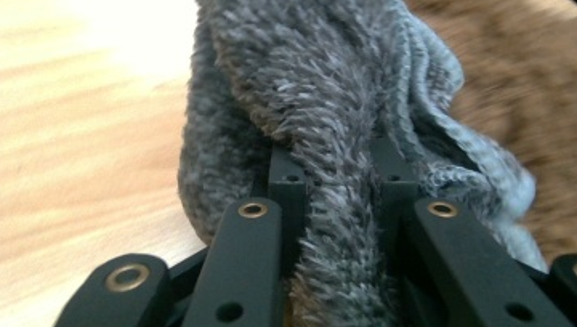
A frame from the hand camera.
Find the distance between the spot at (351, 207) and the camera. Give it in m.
0.084 metres
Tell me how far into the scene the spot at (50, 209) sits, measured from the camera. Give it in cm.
18.2 centimetres
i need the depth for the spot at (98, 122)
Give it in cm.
21.2 centimetres
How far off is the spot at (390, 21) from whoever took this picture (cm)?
10.8 centimetres
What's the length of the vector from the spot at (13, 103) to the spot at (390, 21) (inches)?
8.6 inches
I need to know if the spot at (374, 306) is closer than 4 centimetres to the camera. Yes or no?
no
